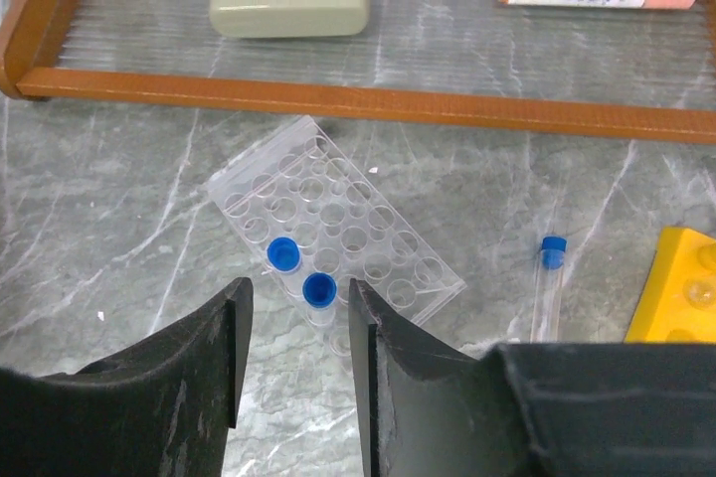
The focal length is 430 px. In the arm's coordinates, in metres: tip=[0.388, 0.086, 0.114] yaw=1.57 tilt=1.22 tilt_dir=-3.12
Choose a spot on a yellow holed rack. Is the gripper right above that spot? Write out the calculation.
Yellow holed rack: pixel (682, 313)
Spot straight below the gripper: (305, 303)
Offset right in the picture ≈ 0.196 m
Offset up in the picture ≈ 0.006 m (as if seen from straight overhead; perspective puts the point's pixel below the landing spot)
Picture right, in the arm's axes = (cos(yaw), sin(yaw)) = (cos(1.57), sin(1.57)) = (0.001, 1.000)
Picture up, in the arm's axes = (-sin(yaw), cos(yaw)) = (-1.000, 0.001)
Move = offset right * picture right + offset up * picture up = 0.196 * (0.001, 1.000) + 0.006 * (-1.000, 0.001) = (-0.006, 0.196) m
Goal = tip + move = (0.388, 0.086) + (-0.006, 0.196) = (0.382, 0.282) m
Length of the move = sqrt((-0.006)^2 + 0.196^2) = 0.196 m
Lined up (within 0.02 m)? 0.196 >= 0.02, so no
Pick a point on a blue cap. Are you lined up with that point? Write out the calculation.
Blue cap: pixel (319, 285)
Spot straight below the gripper: (305, 303)
Offset right in the picture ≈ 0.005 m
Offset up in the picture ≈ 0.006 m
Picture right, in the arm's axes = (cos(yaw), sin(yaw)) = (cos(1.57), sin(1.57)) = (0.001, 1.000)
Picture up, in the arm's axes = (-sin(yaw), cos(yaw)) = (-1.000, 0.001)
Move = offset right * picture right + offset up * picture up = 0.005 * (0.001, 1.000) + 0.006 * (-1.000, 0.001) = (-0.006, 0.005) m
Goal = tip + move = (0.388, 0.086) + (-0.006, 0.005) = (0.382, 0.091) m
Length of the move = sqrt((-0.006)^2 + 0.005^2) = 0.008 m
Lined up (within 0.02 m)? 0.008 < 0.02, so yes
